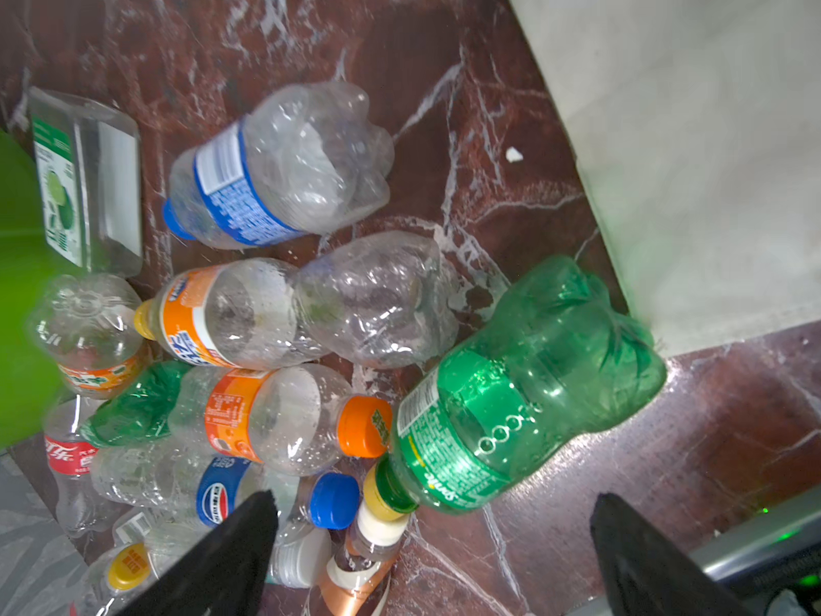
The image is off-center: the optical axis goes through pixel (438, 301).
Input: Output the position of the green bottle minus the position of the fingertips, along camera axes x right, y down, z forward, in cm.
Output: (3.2, -2.2, 3.0)
